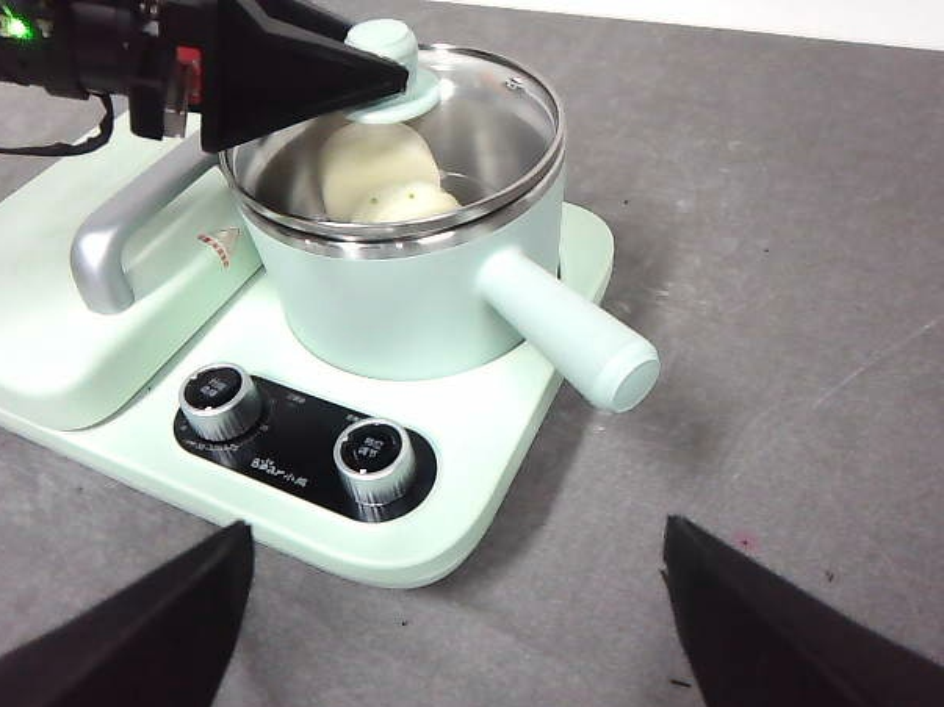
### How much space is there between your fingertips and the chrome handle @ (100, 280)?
Roughly 27.9 centimeters.

